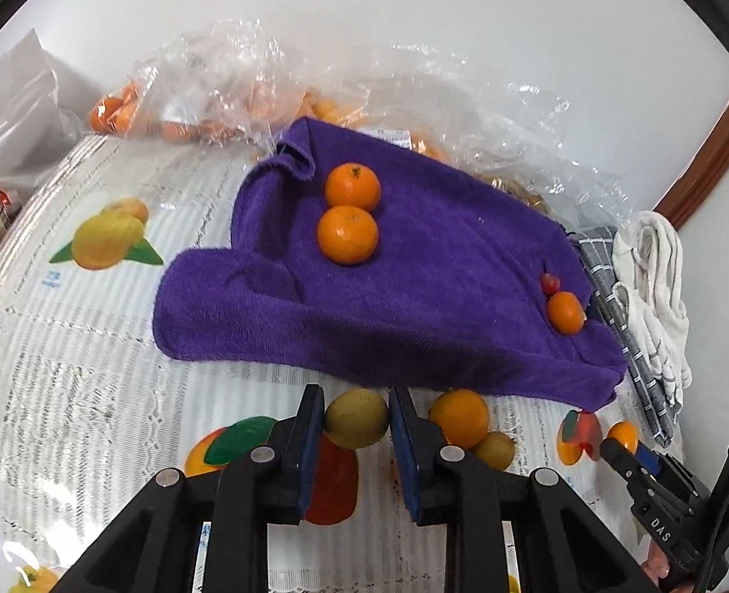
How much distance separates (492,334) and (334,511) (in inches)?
6.47

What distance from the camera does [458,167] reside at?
303mm

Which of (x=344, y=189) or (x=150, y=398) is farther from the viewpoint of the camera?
(x=344, y=189)

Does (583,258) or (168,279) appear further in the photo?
(583,258)

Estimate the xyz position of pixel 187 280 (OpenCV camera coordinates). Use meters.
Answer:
(-0.078, -0.008, 0.125)

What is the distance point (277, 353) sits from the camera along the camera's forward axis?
14.7 centimetres

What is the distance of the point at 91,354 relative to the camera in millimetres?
115

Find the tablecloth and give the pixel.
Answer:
[78, 348]

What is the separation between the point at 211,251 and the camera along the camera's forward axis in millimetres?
133

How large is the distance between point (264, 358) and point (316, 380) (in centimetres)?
2.9

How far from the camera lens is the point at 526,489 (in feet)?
0.207

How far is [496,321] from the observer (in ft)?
0.758

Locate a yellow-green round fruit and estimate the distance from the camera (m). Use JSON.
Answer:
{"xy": [357, 418], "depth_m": 0.108}

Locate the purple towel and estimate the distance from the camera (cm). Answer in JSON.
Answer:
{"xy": [412, 286], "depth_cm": 21.7}

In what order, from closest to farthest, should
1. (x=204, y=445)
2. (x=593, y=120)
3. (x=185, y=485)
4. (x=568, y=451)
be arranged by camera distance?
(x=185, y=485) → (x=204, y=445) → (x=568, y=451) → (x=593, y=120)

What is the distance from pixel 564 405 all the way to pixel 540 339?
2.42 inches

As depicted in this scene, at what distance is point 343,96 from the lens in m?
0.262

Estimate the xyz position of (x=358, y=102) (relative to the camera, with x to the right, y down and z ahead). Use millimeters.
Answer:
(-4, -187, 264)

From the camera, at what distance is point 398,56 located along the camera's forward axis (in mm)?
276

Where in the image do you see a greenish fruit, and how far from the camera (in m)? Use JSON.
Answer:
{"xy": [496, 449], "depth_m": 0.147}

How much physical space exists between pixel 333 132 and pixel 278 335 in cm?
20.3

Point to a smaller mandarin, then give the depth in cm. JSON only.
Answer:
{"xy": [565, 312], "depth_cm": 24.1}

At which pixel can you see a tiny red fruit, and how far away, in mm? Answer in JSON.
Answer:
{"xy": [549, 284], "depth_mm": 272}
